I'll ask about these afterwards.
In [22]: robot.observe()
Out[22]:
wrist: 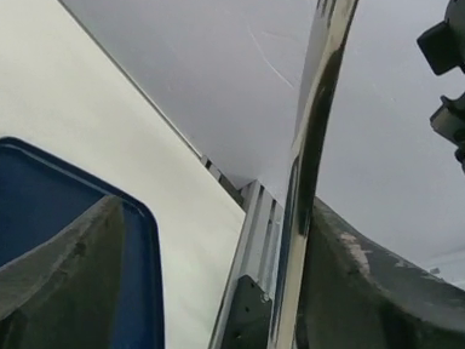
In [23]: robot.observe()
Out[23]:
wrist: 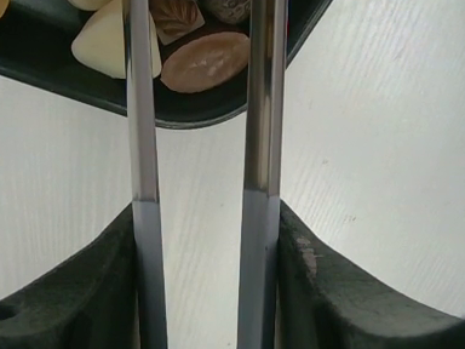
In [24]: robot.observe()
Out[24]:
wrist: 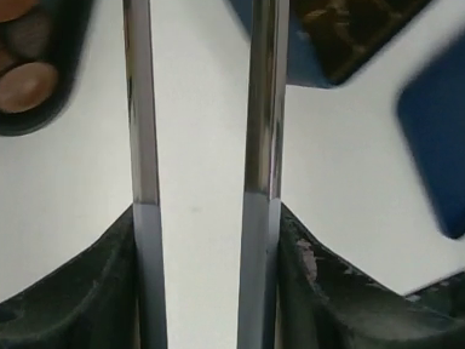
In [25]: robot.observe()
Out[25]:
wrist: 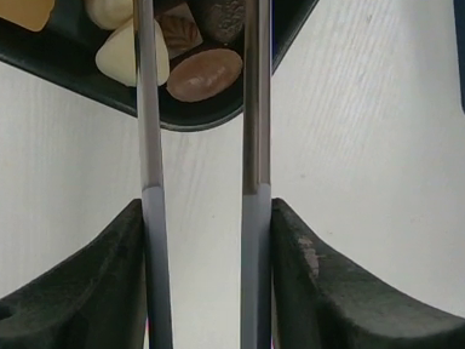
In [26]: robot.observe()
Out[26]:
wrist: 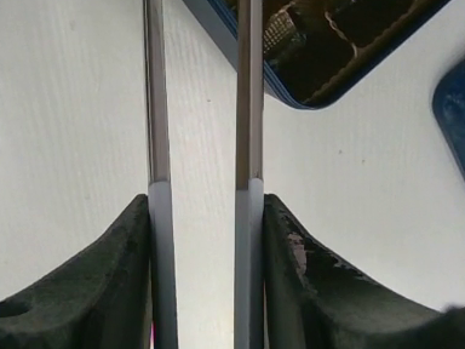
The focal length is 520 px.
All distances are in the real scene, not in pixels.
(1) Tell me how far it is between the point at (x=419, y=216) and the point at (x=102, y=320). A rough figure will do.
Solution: roughly 36 centimetres
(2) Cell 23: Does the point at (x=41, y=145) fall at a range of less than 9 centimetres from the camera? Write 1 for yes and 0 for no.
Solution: 0
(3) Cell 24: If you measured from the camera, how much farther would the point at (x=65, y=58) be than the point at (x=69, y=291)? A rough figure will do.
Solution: roughly 21 centimetres
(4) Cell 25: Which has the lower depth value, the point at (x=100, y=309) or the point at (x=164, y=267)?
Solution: the point at (x=100, y=309)
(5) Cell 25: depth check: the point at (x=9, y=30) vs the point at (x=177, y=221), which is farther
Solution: the point at (x=177, y=221)
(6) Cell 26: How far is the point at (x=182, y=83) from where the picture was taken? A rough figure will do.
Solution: roughly 29 centimetres
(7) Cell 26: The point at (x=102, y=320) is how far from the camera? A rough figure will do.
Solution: roughly 7 centimetres
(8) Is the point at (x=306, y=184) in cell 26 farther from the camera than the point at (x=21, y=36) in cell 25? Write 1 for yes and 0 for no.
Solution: 1
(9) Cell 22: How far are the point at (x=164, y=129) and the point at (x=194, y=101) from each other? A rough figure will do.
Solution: roughly 10 centimetres
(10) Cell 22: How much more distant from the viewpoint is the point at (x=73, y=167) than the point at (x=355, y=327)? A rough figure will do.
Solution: roughly 39 centimetres
